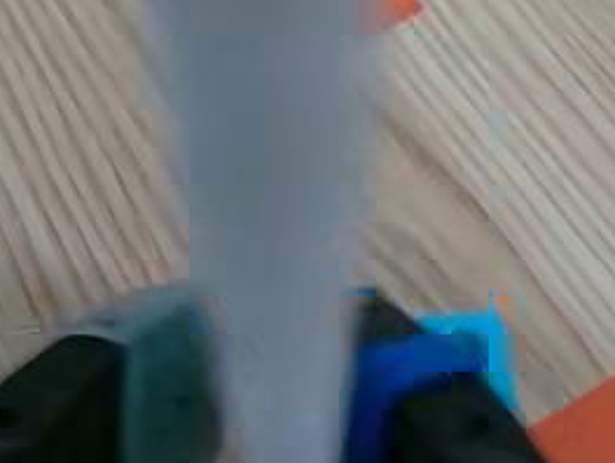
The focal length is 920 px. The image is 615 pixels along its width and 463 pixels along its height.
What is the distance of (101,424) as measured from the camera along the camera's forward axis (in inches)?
3.56

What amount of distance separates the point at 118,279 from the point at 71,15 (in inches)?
2.41

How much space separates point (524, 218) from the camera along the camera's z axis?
16.3cm

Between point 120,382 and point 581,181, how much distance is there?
104mm

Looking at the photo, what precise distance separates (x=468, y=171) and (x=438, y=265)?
0.067 feet

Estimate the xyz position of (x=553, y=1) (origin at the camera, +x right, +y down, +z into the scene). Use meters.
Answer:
(0.050, -0.047, 0.188)

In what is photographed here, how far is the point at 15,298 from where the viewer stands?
0.518ft

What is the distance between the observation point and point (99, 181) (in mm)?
169

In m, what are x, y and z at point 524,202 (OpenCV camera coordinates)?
(0.039, -0.005, 0.165)

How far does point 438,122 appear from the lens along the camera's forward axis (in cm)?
17.4

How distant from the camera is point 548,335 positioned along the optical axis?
152 mm

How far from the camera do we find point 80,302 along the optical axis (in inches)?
6.19

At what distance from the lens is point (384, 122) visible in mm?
174

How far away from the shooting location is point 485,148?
6.73 inches

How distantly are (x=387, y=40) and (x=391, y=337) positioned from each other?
9.5cm

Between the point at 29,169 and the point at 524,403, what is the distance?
0.320 ft

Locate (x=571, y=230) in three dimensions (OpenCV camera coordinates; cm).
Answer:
(4.7, 0.0, 16.2)
